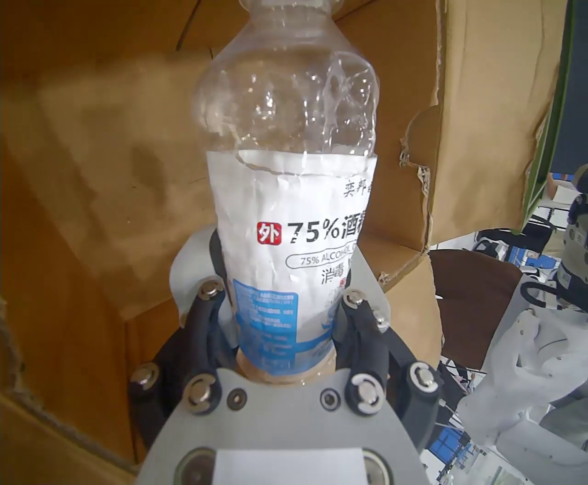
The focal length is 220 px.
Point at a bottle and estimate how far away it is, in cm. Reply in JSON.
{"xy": [294, 192], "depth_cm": 6.5}
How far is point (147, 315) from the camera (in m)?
0.225
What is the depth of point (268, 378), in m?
0.102
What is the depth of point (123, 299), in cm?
21.8
